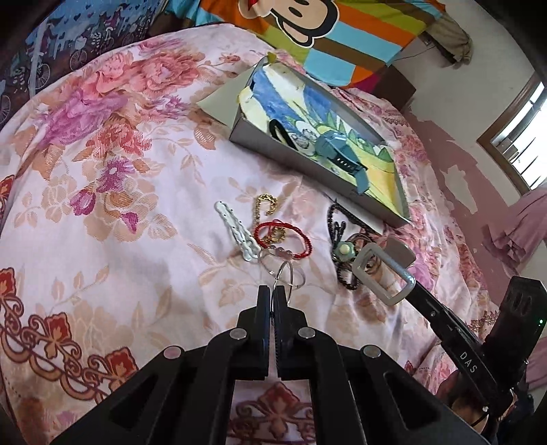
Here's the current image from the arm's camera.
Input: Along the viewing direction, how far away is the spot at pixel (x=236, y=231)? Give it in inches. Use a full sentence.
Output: The spot at pixel (x=236, y=231) lies at roughly 6.9 inches from the camera.
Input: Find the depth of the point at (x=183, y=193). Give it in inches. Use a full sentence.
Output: Along the camera's viewing axis, the point at (x=183, y=193) is 6.2 inches out.
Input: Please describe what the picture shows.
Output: A black robotic gripper is positioned over a floral bedspread on which several bracelets and other pieces of jewellery lie near a grey tray holding further small items.
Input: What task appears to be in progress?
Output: Sorting or picking up jewellery.
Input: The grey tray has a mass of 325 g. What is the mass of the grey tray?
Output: The mass of the grey tray is 325 g.
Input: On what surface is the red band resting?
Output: The red band is resting on the floral fabric.
